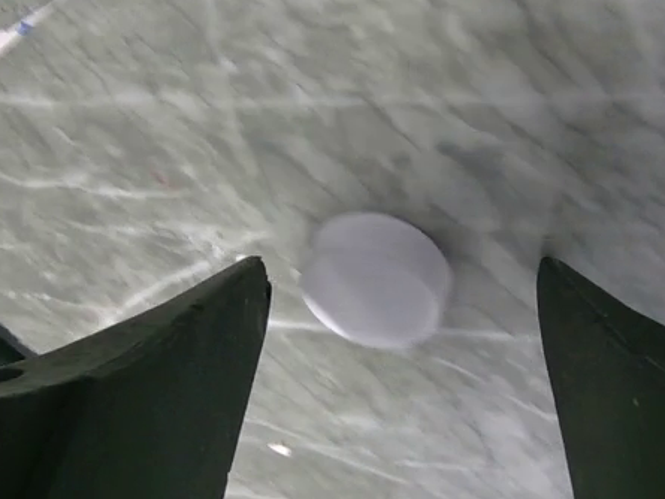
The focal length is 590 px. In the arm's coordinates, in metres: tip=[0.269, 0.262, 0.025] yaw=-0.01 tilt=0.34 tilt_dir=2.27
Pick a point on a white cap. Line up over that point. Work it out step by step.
White cap: at (374, 281)
Going straight down, the gripper lands at: (409, 247)
Gap right in the picture ≈ -0.011 m
Gap up in the picture ≈ -0.015 m
Picture right, in the arm's axes = (cos(yaw), sin(yaw)) = (cos(-0.01), sin(-0.01)) = (1.000, -0.010)
Picture up, in the arm's axes = (-sin(yaw), cos(yaw)) = (0.010, 1.000)
Move = gap right * picture right + gap up * picture up = -0.011 * (1.000, -0.010) + (-0.015) * (0.010, 1.000) = (-0.011, -0.015) m
New position = tip + move = (0.269, 0.262) + (-0.011, -0.015) = (0.258, 0.247) m
Length of the move = sqrt((-0.011)^2 + (-0.015)^2) = 0.019 m
Already lined up (within 0.02 m)? 0.019 < 0.02, so yes
